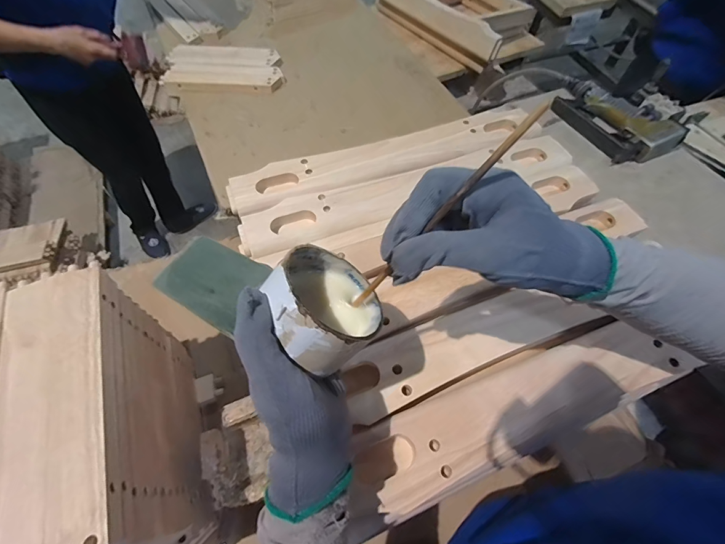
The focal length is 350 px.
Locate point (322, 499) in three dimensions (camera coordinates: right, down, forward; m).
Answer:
(-0.024, 0.139, 0.215)

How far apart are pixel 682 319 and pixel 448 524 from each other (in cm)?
45.7

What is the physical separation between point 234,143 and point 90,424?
0.68 metres

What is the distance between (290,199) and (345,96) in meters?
0.61

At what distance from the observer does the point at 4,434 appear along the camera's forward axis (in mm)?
310

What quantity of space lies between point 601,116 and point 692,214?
0.25 m

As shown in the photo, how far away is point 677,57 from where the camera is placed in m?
1.03

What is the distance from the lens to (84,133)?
124.0 cm

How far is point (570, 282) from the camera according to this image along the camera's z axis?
0.697ft

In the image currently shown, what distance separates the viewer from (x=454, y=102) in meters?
0.90

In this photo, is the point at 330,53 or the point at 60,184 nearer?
the point at 330,53

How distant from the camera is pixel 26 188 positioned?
72.86 inches

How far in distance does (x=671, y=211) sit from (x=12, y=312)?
0.91 m

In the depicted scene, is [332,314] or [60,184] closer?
[332,314]

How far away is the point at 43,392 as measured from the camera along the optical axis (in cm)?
32.8

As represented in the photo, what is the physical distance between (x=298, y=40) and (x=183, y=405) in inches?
44.12

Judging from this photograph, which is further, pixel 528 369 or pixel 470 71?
pixel 470 71

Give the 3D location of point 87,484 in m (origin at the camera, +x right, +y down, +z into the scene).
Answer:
(-0.228, 0.176, 0.292)

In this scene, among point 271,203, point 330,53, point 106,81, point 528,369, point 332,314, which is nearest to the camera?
point 332,314

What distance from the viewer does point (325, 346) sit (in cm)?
21.5

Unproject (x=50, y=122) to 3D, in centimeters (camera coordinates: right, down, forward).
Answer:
(-102.4, -49.3, 115.6)

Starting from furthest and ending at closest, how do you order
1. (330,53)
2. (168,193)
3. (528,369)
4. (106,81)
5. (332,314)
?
(168,193) > (106,81) > (330,53) > (528,369) > (332,314)

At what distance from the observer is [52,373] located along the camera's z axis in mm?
336
